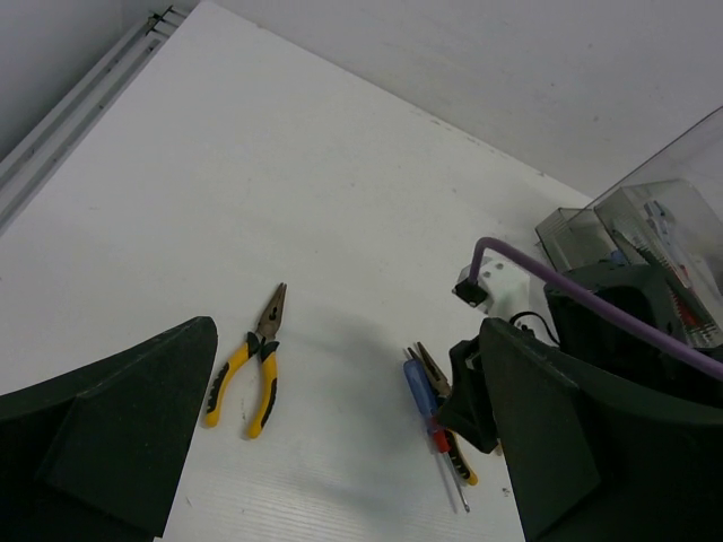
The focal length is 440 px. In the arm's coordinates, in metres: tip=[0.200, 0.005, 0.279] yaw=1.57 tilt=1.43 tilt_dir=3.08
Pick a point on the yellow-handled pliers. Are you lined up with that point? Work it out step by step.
Yellow-handled pliers: pixel (260, 343)
Going straight down, the gripper lands at: (229, 455)
Gap right in the image ≈ 0.013 m
Gap up in the image ≈ 0.104 m
Image right, in the arm's axes = (cos(yaw), sin(yaw)) = (cos(1.57), sin(1.57)) = (0.001, 1.000)
Image up, in the arm's axes = (-sin(yaw), cos(yaw)) = (-1.000, 0.001)
Move = gap right * image right + gap up * image up = 0.013 * (0.001, 1.000) + 0.104 * (-1.000, 0.001) = (-0.104, 0.013) m
Target = tip + move = (0.200, 0.005) + (-0.104, 0.013) = (0.096, 0.018) m
Length of the move = sqrt((-0.104)^2 + 0.013^2) = 0.105 m
Lined up (within 0.02 m)? 0.105 >= 0.02, so no
